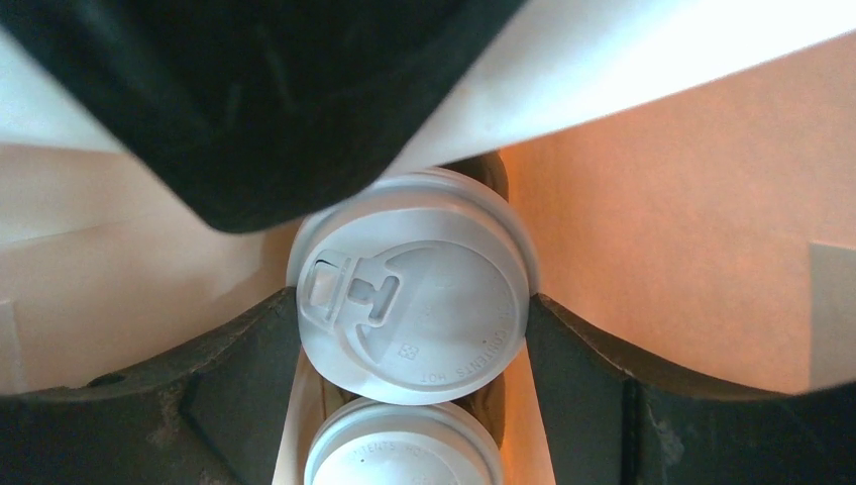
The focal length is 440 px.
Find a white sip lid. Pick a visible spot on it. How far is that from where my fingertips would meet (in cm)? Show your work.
Where the fingertips would meet: pixel (413, 301), depth ≈ 14.9 cm
White sip lid: pixel (382, 444), depth ≈ 16.0 cm
Forward = object depth − fingertip depth = 16.0 − 14.9 = 1.1 cm
Right of the fingertips ≈ -1.2 cm
Down from the fingertips ≈ 5.4 cm
Distance = √(forward² + right² + down²) = √(1.1² + (-1.2)² + 5.4²) = 5.6 cm
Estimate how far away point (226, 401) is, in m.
0.089
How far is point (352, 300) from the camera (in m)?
0.139
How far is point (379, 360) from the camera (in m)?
0.147
